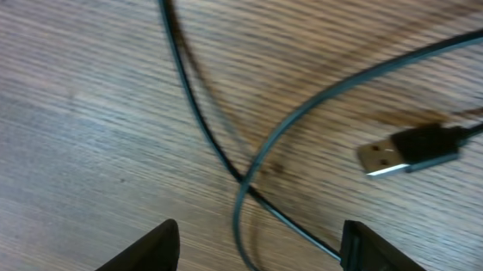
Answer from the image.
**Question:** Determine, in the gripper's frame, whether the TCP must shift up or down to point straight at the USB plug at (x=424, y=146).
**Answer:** up

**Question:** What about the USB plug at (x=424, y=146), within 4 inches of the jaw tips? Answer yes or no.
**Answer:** yes

